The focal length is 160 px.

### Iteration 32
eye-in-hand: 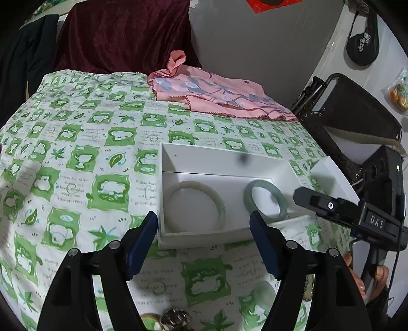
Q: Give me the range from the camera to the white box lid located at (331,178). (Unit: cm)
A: 27.1 centimetres
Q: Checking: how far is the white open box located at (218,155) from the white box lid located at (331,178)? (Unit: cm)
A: 28.8 centimetres
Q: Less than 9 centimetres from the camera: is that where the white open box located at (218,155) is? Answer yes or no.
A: no
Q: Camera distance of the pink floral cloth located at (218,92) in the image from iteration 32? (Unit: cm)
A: 39.5 centimetres
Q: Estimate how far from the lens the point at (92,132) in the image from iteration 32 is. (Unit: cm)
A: 18.5 centimetres

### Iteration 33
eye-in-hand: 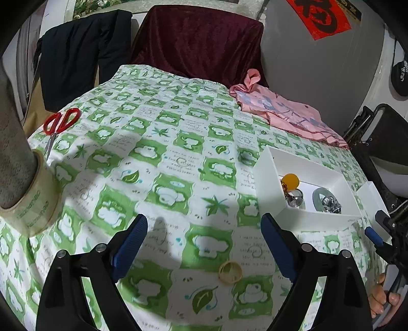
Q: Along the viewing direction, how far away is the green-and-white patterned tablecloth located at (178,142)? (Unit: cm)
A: 21.8 centimetres
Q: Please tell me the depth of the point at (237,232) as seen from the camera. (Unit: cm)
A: 14.7 centimetres
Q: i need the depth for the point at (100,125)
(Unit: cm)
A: 21.0 centimetres
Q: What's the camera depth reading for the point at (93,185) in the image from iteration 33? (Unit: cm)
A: 13.6 centimetres

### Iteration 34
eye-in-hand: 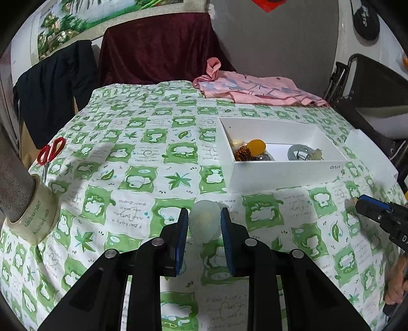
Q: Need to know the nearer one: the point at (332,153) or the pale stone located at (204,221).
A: the pale stone located at (204,221)
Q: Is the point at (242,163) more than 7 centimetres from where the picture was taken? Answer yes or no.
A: yes
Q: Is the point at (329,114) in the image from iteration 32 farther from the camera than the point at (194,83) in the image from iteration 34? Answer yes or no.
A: yes

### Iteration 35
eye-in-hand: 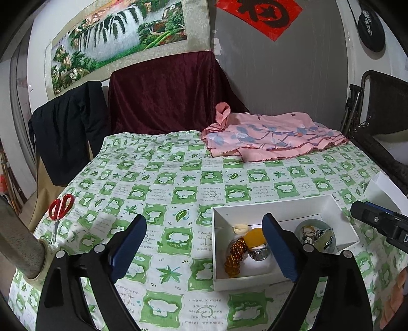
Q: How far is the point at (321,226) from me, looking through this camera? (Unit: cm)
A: 17.7 centimetres

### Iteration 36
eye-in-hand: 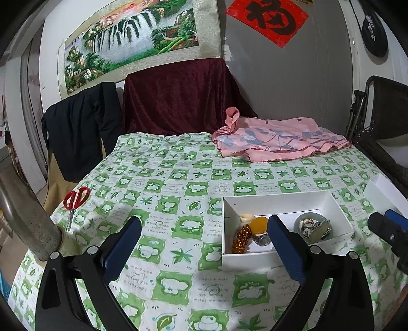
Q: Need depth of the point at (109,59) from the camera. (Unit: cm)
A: 58.7 centimetres
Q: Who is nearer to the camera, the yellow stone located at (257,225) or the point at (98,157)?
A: the yellow stone located at (257,225)
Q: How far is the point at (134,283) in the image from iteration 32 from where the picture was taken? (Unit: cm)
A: 9.7 centimetres
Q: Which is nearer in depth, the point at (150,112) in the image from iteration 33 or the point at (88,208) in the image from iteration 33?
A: the point at (88,208) in the image from iteration 33
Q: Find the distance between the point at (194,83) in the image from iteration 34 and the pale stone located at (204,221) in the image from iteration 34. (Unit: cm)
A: 44.3 centimetres
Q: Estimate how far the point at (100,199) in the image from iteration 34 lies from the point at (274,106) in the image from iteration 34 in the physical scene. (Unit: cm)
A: 43.9 centimetres
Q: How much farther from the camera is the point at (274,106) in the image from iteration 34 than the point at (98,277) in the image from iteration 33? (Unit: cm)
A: 32.7 centimetres
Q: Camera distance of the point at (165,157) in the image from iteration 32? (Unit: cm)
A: 16.7 centimetres
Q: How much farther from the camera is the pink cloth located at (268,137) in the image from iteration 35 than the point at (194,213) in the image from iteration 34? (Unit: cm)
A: 28.9 centimetres
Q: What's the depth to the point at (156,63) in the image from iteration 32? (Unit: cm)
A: 36.9 centimetres
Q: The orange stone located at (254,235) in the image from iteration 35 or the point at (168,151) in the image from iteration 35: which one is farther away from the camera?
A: the point at (168,151) in the image from iteration 35
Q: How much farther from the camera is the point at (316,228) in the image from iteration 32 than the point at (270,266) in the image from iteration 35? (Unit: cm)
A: 4.8 centimetres
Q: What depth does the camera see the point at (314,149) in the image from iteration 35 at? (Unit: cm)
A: 38.2 centimetres
